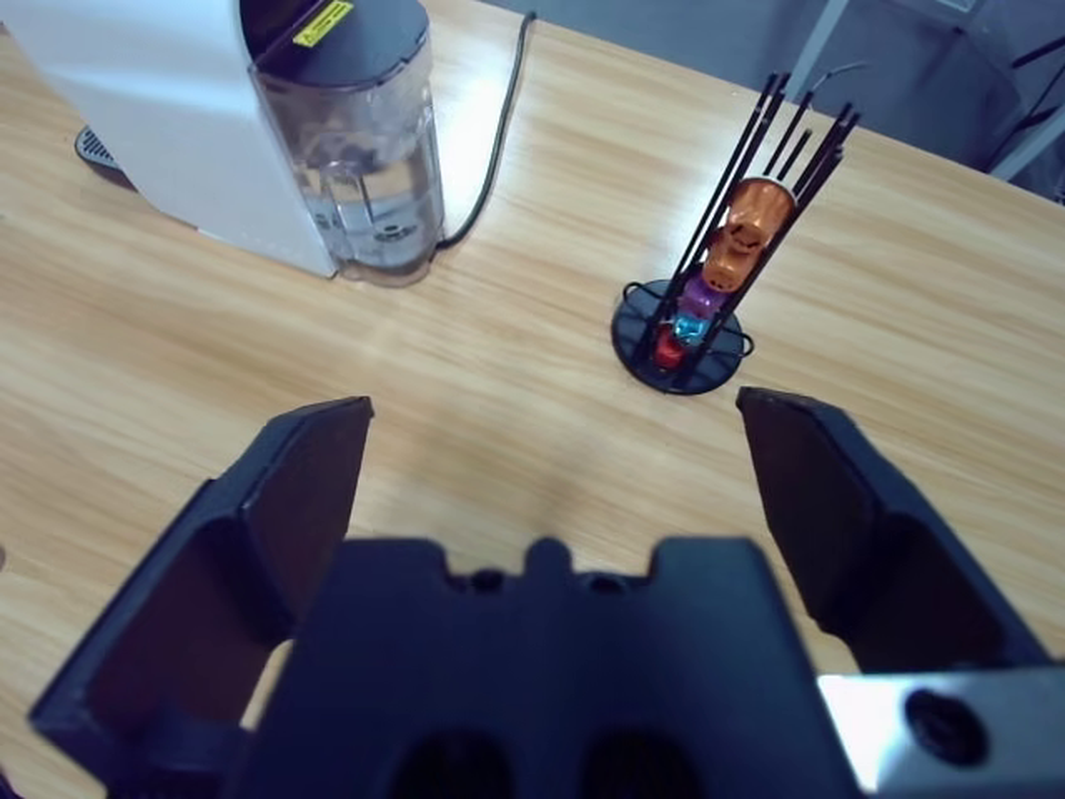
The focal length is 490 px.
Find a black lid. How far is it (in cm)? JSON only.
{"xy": [350, 42], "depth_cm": 26.8}
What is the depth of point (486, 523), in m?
0.343
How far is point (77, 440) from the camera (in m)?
0.337
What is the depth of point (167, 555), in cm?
6.3
